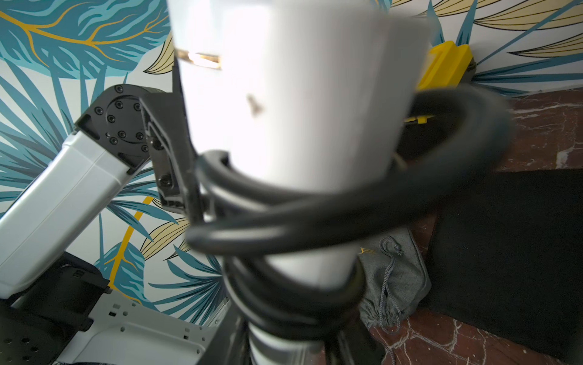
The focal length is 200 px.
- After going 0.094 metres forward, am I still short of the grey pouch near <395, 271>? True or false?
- true
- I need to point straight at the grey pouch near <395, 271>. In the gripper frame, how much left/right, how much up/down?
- Shift 16.2 centimetres to the right and 16.4 centimetres down.
